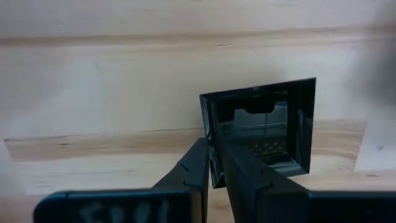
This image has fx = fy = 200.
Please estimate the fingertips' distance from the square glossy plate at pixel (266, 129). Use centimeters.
3 centimeters from the fingertips.

